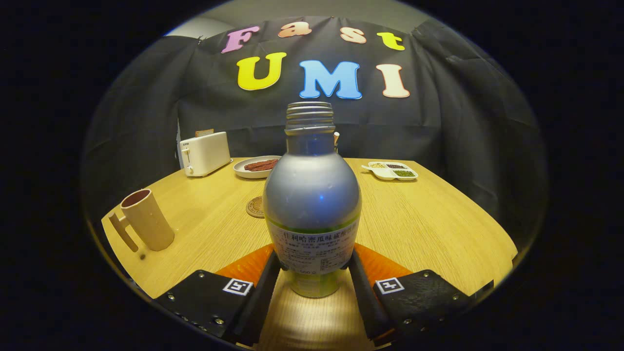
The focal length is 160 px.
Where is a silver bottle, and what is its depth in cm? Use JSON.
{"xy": [310, 195], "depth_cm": 8.1}
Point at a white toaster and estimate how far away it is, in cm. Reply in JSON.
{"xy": [204, 149], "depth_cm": 49.5}
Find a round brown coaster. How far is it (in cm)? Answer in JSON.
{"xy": [254, 206], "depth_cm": 32.2}
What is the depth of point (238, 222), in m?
0.276
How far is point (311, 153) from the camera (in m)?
0.088
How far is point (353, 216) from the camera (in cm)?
9.2
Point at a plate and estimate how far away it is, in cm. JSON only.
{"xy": [243, 173], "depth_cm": 45.6}
